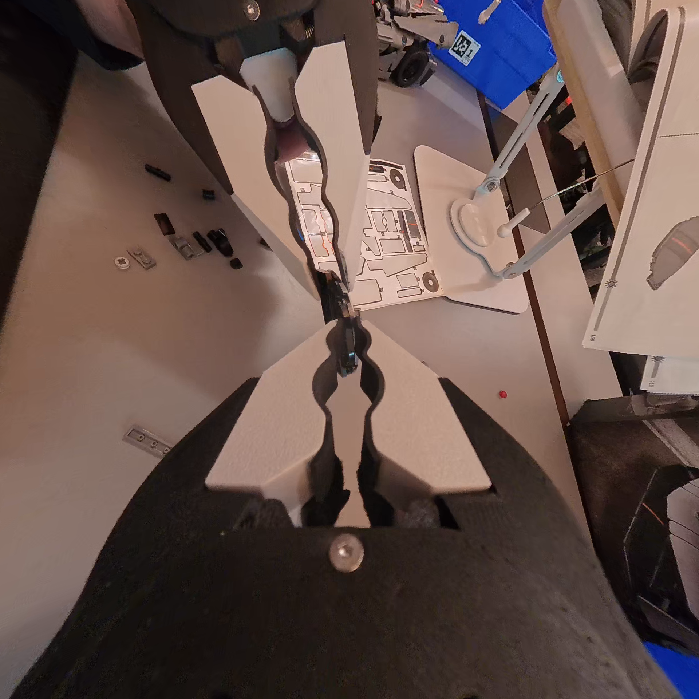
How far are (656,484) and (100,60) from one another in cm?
59.4

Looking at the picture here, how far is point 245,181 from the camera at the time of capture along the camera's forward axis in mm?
134

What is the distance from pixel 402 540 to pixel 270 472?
31mm

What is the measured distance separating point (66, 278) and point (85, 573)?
0.547 ft

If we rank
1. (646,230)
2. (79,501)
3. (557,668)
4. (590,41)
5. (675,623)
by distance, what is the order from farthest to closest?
(675,623) > (590,41) > (646,230) > (79,501) > (557,668)

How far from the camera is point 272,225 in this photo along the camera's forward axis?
141 mm

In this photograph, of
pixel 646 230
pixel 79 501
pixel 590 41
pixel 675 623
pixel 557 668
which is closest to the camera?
pixel 557 668

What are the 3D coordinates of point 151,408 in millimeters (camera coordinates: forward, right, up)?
(183, -123, -37)

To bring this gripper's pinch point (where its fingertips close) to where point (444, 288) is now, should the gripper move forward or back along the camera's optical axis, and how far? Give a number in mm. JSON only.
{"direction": "forward", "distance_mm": 179}

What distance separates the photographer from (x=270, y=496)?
63 mm

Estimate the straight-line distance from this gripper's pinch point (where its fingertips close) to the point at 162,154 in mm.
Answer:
217

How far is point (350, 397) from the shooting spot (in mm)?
245

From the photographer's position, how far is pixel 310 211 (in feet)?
0.903

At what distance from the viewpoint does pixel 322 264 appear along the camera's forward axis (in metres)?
0.267

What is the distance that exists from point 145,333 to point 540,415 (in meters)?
0.404

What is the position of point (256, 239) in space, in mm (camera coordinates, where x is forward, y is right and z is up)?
(248, -79, 93)

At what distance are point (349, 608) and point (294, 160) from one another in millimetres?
334

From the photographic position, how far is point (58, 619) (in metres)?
0.142

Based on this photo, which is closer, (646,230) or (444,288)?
(646,230)

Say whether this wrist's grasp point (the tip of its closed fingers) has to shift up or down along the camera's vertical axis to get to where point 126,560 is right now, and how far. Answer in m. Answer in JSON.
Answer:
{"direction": "down", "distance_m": 0.052}

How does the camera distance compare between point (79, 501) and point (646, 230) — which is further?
point (646, 230)

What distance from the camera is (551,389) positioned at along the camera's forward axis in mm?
373

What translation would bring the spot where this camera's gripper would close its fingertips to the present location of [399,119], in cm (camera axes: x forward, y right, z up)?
(23.6, 6.5, 29.0)

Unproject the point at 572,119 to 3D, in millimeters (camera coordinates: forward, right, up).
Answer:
(1954, 1488, 1534)

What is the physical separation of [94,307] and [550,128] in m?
2.935

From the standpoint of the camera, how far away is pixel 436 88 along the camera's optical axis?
18.01 inches
